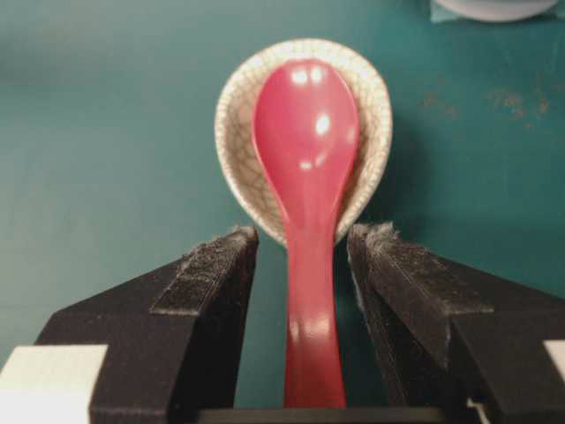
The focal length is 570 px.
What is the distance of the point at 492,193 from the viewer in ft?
0.680

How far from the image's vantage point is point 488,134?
0.221 metres

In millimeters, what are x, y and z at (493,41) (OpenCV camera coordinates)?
(92, -76, 245)

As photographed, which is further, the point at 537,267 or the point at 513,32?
the point at 513,32

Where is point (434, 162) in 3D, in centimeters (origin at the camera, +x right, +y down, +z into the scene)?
(5.9, -2.2, 21.7)

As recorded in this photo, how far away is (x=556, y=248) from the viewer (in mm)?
193

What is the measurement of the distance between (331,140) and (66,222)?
0.352 ft

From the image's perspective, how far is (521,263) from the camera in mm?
192

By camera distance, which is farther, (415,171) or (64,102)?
(64,102)

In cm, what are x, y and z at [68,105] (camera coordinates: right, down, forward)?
(-9.4, -5.1, 25.6)

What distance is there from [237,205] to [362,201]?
0.055 meters

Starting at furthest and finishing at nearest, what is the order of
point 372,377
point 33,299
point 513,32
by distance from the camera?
point 513,32 > point 33,299 > point 372,377

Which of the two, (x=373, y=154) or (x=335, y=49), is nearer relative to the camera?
(x=373, y=154)

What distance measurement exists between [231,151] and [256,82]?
0.033m

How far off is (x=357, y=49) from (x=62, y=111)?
133mm

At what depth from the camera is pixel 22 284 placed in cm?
21.0

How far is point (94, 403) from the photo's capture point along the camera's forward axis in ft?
0.243

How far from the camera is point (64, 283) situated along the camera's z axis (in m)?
0.208

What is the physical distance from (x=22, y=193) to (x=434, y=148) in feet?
0.542

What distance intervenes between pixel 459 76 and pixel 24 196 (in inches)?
7.28

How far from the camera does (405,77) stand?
24.1cm

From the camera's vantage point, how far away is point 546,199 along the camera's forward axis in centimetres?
20.3

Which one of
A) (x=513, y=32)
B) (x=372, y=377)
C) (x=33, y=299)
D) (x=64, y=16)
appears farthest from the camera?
(x=64, y=16)
